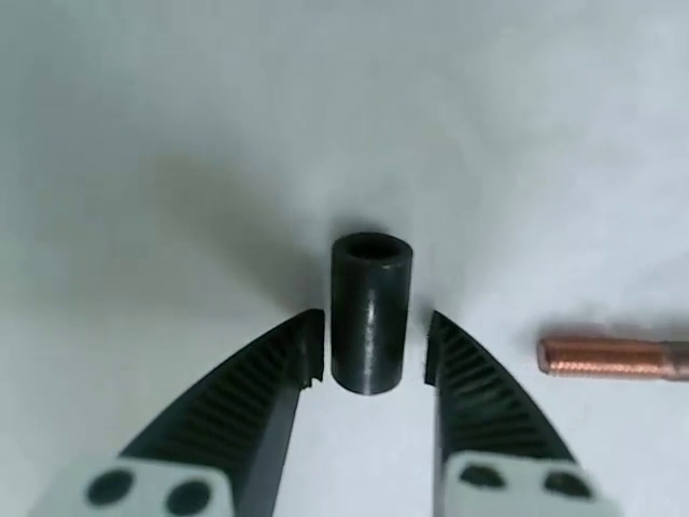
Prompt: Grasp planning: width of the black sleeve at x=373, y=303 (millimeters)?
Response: Something like 19 mm.

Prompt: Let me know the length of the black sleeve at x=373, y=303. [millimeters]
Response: around 41 mm

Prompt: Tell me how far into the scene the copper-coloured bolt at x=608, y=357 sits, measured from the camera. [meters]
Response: Maybe 0.121 m.

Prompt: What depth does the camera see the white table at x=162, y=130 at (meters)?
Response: Estimated at 0.105 m.

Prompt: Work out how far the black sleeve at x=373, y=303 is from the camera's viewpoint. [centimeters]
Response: 11.0 cm.

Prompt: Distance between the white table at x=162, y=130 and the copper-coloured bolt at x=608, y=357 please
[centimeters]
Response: I'd say 11.8 cm.

